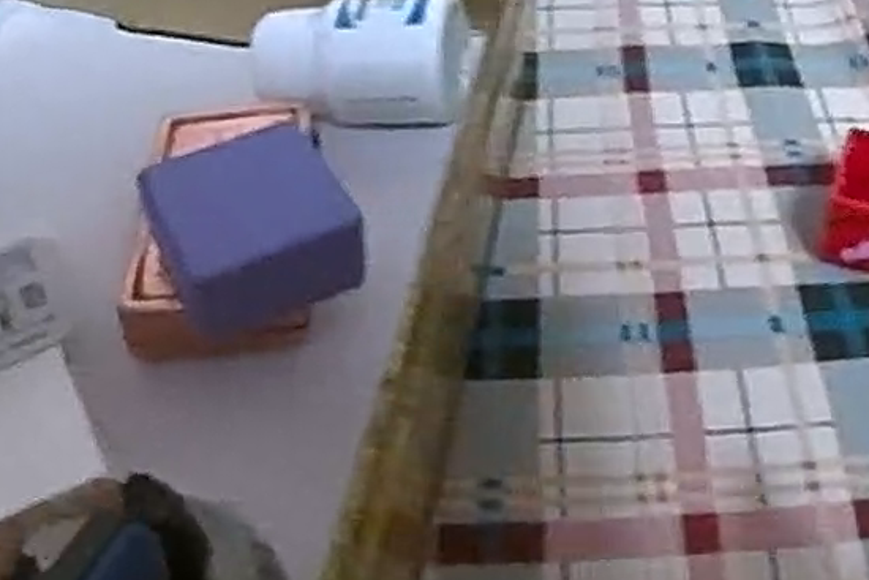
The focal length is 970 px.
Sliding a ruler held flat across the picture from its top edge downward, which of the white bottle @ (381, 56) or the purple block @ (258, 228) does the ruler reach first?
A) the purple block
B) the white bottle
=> B)
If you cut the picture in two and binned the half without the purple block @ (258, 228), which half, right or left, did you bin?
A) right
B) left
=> A)
